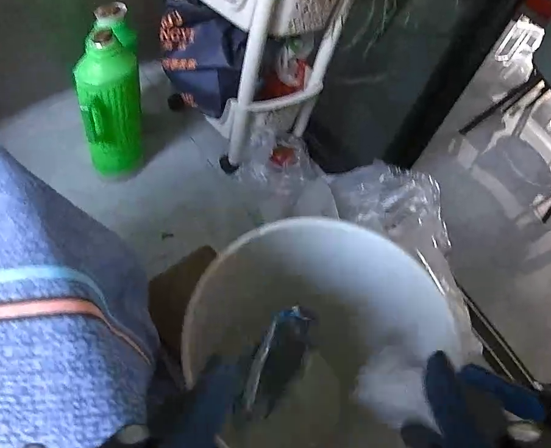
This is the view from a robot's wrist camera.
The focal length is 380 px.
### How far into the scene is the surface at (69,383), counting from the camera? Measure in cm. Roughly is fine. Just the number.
11

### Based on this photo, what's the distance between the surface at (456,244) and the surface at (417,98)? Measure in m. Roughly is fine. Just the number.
0.52

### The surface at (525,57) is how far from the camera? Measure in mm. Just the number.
2282

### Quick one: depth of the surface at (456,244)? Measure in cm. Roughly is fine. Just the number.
101

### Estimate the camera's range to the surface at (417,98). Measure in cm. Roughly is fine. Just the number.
67

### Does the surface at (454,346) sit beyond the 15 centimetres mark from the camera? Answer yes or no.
Yes.

